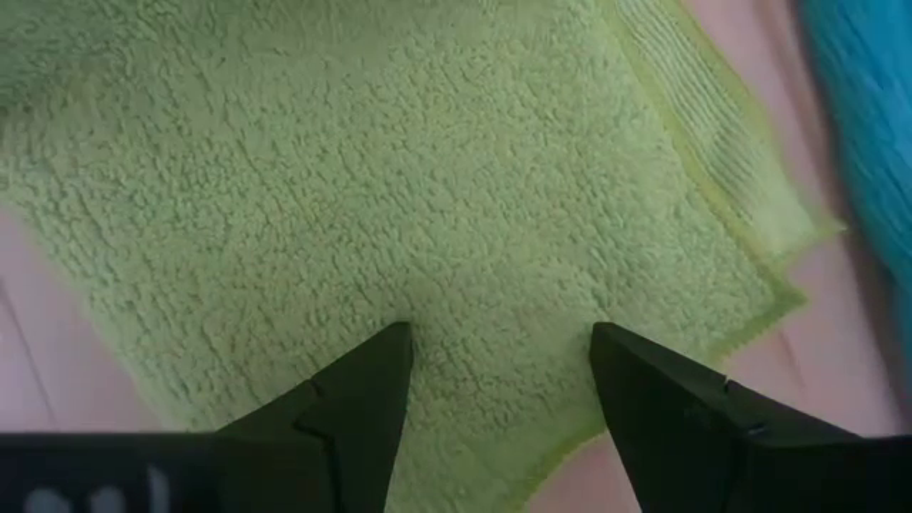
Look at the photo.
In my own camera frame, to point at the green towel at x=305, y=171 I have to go up.
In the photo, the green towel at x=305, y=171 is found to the left of the gripper.
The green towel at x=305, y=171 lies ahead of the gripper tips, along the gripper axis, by 0.6 in.
